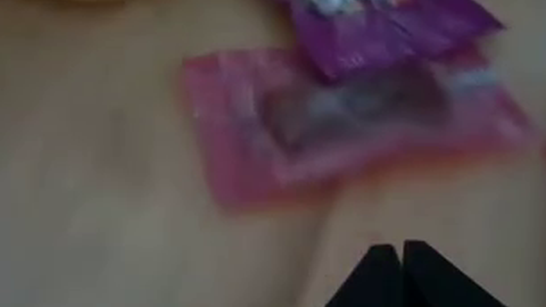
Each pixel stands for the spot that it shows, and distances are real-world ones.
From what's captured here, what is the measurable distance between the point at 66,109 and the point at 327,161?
0.263 feet

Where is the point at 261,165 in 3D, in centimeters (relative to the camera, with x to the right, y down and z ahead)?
(-0.3, 0.4, 17.6)

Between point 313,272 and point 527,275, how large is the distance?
0.219 ft

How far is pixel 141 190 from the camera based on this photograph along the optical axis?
0.560ft

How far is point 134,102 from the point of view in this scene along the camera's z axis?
0.610 ft

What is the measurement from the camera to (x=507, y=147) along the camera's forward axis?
7.62 inches

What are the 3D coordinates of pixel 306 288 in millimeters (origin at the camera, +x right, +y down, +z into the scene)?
(10, 38, 160)

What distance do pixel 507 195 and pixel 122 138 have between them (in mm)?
123

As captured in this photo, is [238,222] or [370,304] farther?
[238,222]

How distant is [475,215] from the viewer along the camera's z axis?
0.586ft

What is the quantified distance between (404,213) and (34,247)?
10.5 centimetres

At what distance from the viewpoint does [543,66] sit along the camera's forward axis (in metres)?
0.215

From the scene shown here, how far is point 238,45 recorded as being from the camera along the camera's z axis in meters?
0.203

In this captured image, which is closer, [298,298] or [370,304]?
[370,304]

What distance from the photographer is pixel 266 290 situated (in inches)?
6.26

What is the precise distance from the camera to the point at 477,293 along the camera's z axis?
3.13 inches

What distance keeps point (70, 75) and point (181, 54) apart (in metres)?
0.035

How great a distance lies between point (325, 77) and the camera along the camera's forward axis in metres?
0.195

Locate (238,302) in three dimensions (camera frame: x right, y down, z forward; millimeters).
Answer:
(-9, 40, 156)

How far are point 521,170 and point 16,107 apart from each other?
0.530 feet

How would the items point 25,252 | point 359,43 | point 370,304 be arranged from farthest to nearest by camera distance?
point 359,43 → point 25,252 → point 370,304

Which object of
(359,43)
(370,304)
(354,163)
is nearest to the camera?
(370,304)

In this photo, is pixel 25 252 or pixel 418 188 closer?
pixel 25 252
